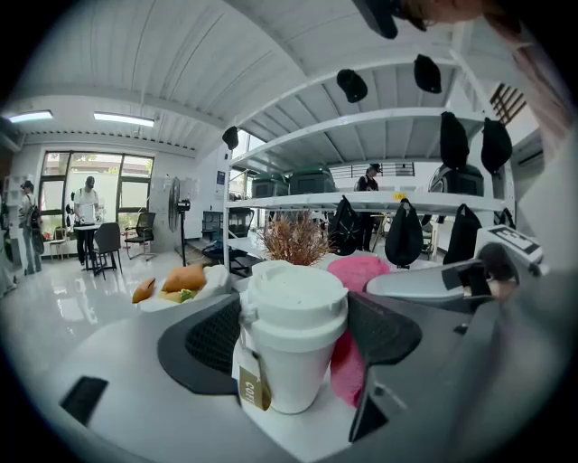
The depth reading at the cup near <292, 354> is 0.06 m.
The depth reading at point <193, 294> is 0.90 m.
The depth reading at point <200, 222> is 3.53 m.
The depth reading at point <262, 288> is 0.08 m.
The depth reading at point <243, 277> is 1.78 m.
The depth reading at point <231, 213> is 4.12 m.
